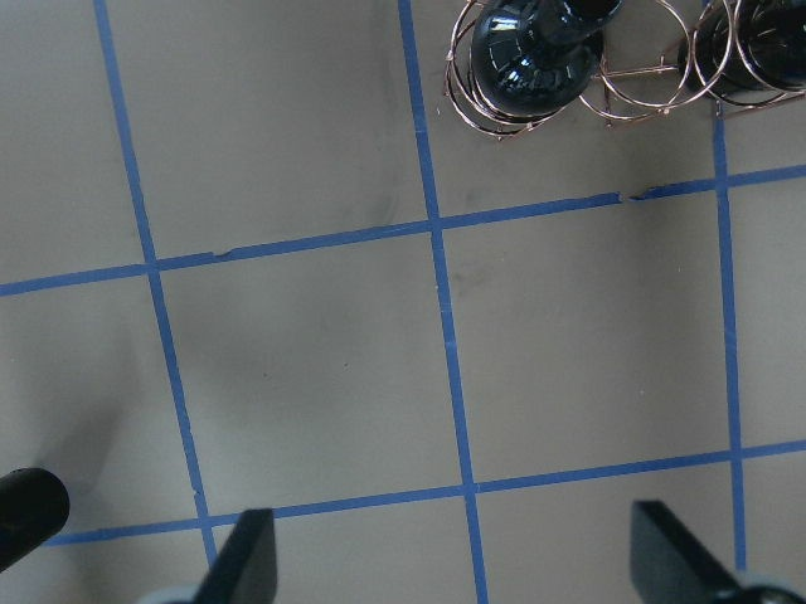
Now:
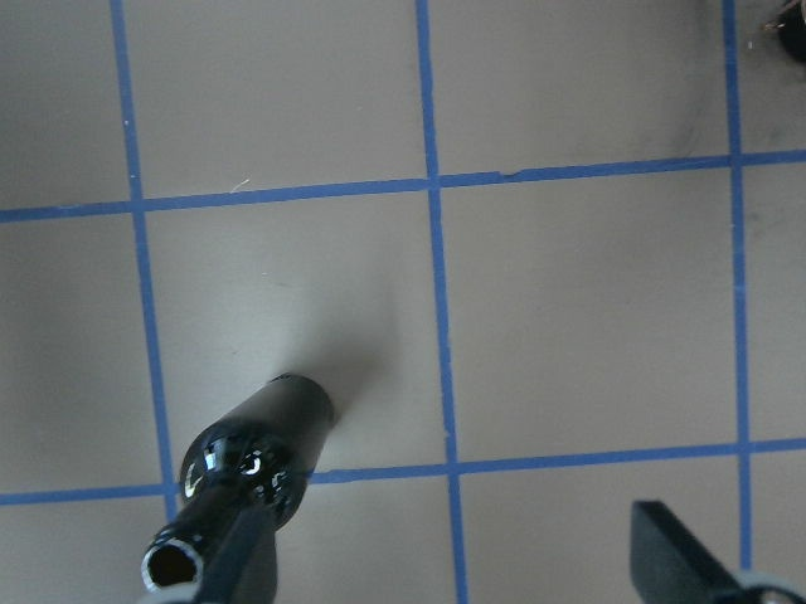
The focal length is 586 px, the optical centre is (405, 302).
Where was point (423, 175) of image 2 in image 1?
[141, 261]
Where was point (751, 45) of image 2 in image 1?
[439, 112]
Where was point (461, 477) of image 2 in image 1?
[214, 530]
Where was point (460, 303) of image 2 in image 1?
[191, 375]
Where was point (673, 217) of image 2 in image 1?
[380, 282]
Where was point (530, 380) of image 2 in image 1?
[265, 440]
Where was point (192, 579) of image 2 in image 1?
out of view
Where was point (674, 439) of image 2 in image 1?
[404, 485]
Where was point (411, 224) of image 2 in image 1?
[136, 305]
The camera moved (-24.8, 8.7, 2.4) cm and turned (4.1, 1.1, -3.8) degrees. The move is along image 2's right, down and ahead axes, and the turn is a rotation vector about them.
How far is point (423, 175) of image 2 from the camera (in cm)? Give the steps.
Match in image 1: (141, 261)
Lens distortion: small
With the camera's turn undone = (141, 261) rotated by (-4.1, -1.1, 3.8) degrees = (130, 285)
Disparity in x = 130 - 423 = -293 px
Pixels from centre = 130 - 405 = -275 px
Depth = (focal length * move right - pixels from centre * move ahead) / disparity = (586 * (-24.8) - (-275) * 2.4) / (-293) = (-14532.8 - (-660)) / (-293) = -13872.8 / (-293) = 47.3 cm
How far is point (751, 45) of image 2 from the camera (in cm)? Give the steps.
Match in image 1: (439, 112)
Lens distortion: small
With the camera's turn undone = (439, 112) rotated by (-4.1, -1.1, 3.8) degrees = (438, 160)
Disparity in x = 438 - 751 = -313 px
Pixels from centre = 438 - 405 = 33 px
Depth = (focal length * move right - pixels from centre * move ahead) / disparity = (586 * (-24.8) - 33 * 2.4) / (-313) = (-14532.8 - 79.2) / (-313) = -14612 / (-313) = 46.7 cm
